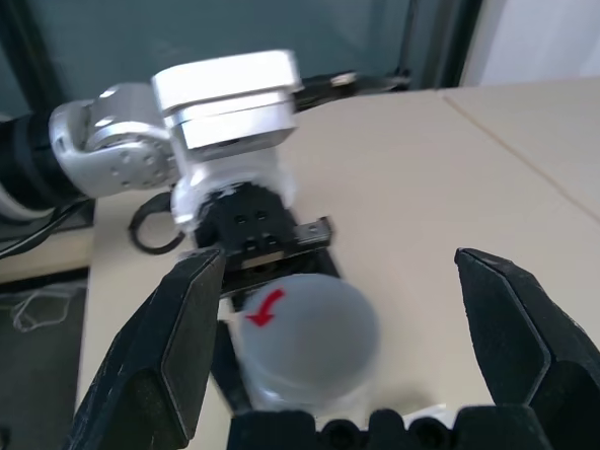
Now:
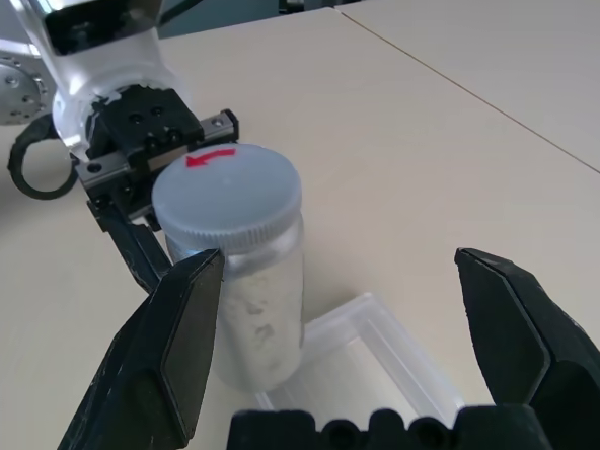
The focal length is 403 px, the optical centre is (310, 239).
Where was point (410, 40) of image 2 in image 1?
[512, 131]
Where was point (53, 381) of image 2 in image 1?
hidden
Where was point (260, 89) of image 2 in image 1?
[356, 166]
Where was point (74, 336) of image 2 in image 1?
hidden
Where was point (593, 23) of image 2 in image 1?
out of view
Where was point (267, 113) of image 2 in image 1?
[359, 190]
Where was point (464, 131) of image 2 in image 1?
[563, 235]
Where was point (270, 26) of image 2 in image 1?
[373, 105]
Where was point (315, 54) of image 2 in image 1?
[413, 136]
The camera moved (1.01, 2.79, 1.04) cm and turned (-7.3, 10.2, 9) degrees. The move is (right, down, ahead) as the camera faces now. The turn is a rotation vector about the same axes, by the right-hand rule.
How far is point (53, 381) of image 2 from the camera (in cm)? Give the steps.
Same point in image 1: hidden, so can't triangulate
Estimated depth ~ 27.2 cm
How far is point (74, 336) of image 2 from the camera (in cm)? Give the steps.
Same point in image 1: hidden, so can't triangulate
Estimated depth ~ 29.5 cm
